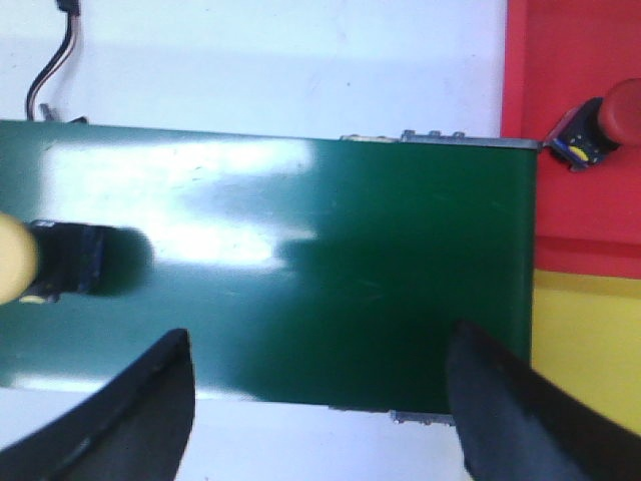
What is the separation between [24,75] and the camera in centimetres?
33.9

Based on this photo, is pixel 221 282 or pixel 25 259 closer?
pixel 25 259

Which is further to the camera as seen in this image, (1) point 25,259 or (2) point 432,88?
(2) point 432,88

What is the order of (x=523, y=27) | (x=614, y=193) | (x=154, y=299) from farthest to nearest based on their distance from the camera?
(x=614, y=193)
(x=523, y=27)
(x=154, y=299)

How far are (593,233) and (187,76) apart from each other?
0.298 m

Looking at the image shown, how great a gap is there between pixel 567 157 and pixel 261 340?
0.753 feet

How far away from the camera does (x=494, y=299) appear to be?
270 millimetres

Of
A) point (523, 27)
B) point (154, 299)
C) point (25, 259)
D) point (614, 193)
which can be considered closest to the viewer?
point (25, 259)

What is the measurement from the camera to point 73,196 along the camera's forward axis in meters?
0.266

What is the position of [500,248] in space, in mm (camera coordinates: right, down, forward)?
(100, 10, 271)

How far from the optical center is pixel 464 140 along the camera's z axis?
272 mm

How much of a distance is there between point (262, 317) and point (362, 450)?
0.135 meters

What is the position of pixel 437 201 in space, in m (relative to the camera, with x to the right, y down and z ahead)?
(0.066, -0.015, 0.271)

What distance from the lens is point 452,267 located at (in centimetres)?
27.0

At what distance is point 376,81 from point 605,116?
14.3cm

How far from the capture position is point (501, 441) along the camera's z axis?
8.7cm

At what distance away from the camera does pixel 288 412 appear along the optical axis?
0.334 metres

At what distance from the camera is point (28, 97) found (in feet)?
1.052

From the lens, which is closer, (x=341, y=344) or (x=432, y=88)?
(x=341, y=344)

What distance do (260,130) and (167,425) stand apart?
0.266m

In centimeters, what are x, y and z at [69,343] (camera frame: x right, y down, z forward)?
(-13.1, 6.1, 26.4)

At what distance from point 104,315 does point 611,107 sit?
0.969ft

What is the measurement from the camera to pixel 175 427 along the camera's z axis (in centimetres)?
9.9
